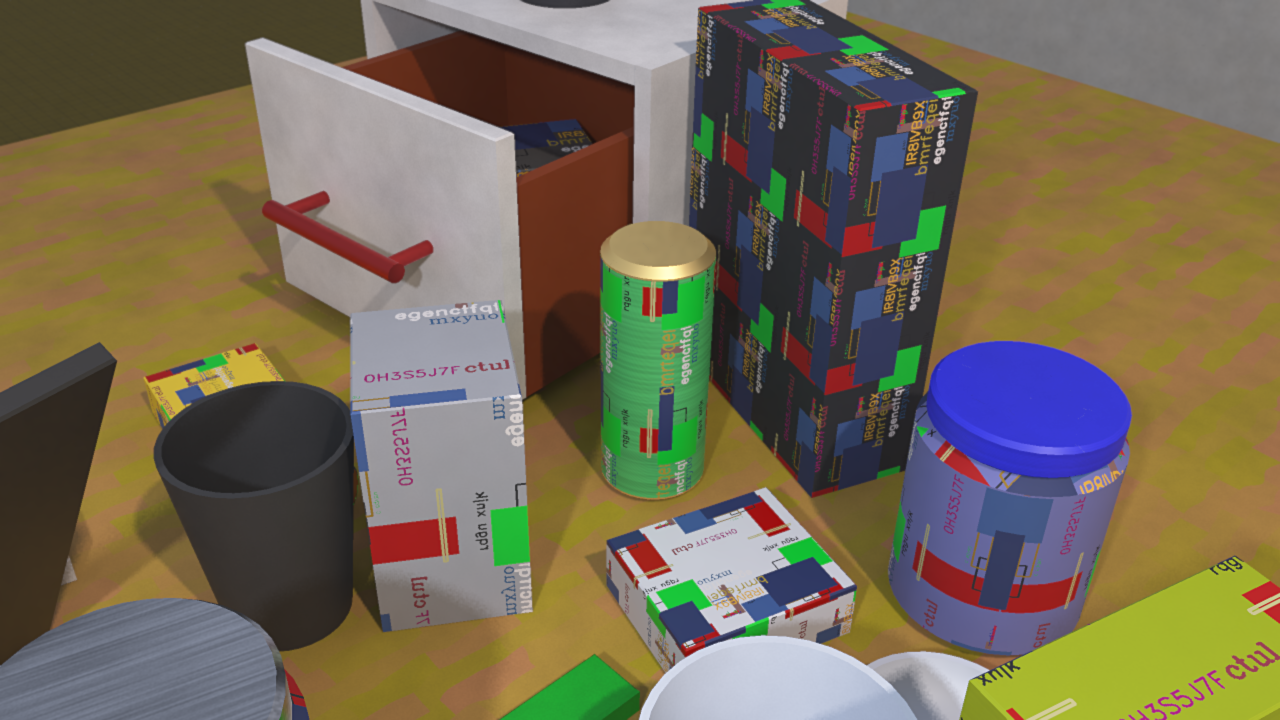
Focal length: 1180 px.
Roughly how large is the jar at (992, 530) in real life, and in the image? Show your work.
True size ≈ 13.3 cm
Edge pixels: (957, 645), (1049, 347)
Apparent size = √((1049 − 957)² + (645 − 347)²) = 312 px
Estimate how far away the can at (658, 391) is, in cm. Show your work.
True size ≈ 13.9 cm
Edge pixels: (658, 221), (658, 499)
Apparent size = 499 − 221 = 278 px
Distance from the camera = focal length × true size ÷ apparent size = 1180 × 13.9 ÷ 278 = 59.0 cm
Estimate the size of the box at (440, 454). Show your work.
True size ≈ 13.9 cm
Edge pixels: (427, 306), (455, 621)
Apparent size = √((455 − 427)² + (621 − 306)²) = 316 px
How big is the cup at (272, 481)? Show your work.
True size ≈ 11.3 cm
Edge pixels: (230, 388), (338, 626)
Apparent size = √((338 − 230)² + (626 − 388)²) = 261 px
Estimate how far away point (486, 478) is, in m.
0.480
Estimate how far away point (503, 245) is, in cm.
58.3
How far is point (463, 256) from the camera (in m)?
0.607
